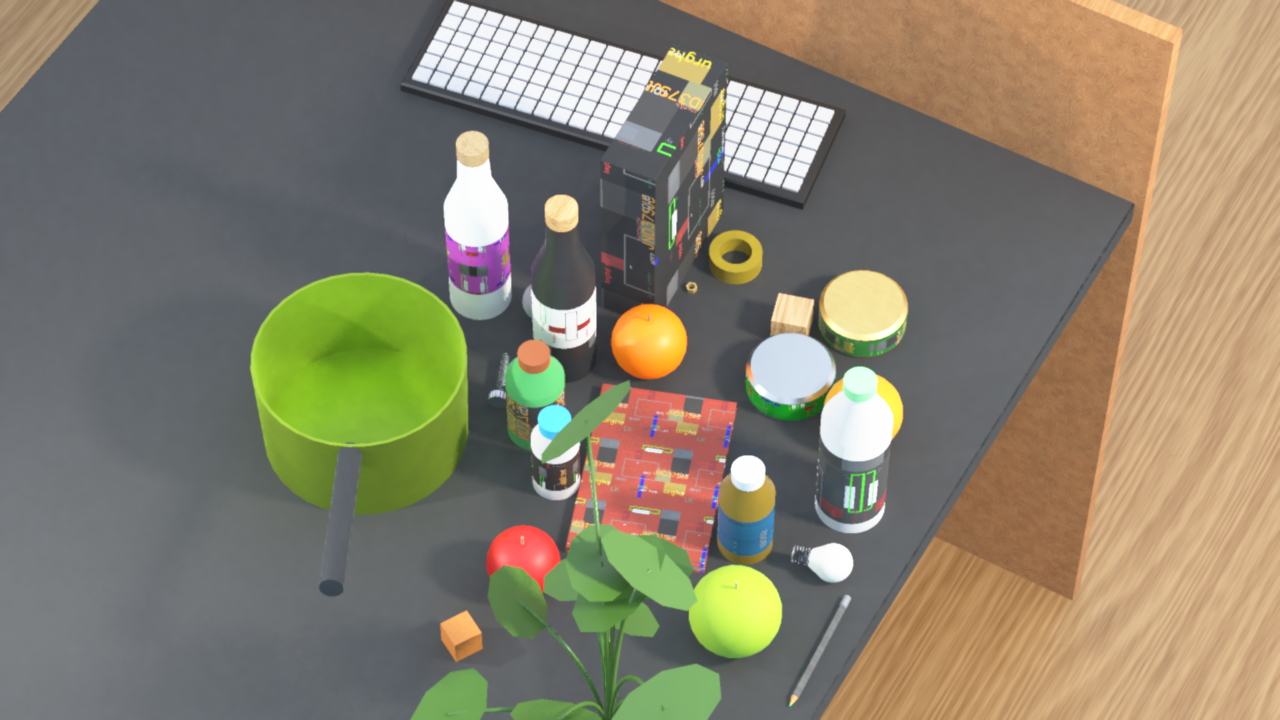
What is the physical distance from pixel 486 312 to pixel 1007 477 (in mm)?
815

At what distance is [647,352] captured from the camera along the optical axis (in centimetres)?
339.9

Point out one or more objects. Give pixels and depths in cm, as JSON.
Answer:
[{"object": "bottle", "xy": [531, 389], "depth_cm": 332.8}]

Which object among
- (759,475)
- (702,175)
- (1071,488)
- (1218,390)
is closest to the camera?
(759,475)

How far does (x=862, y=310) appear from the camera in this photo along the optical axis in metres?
3.453

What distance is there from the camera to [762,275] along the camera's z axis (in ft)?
11.557

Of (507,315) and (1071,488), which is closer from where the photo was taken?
(507,315)

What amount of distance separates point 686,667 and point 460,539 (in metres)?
0.459

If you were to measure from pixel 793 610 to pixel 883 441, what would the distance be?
183mm

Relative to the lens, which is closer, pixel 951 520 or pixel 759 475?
pixel 759 475

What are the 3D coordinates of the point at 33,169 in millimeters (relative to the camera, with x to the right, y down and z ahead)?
(-608, -191, 3601)

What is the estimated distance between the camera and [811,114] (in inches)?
142.63

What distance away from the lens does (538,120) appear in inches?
142.58

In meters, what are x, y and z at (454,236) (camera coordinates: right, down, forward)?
(-0.175, -0.117, 3.397)

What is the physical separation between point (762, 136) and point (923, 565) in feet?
2.525

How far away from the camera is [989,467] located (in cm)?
404.8

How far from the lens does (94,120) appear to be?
363.9 centimetres

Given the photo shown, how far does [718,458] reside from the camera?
3381mm
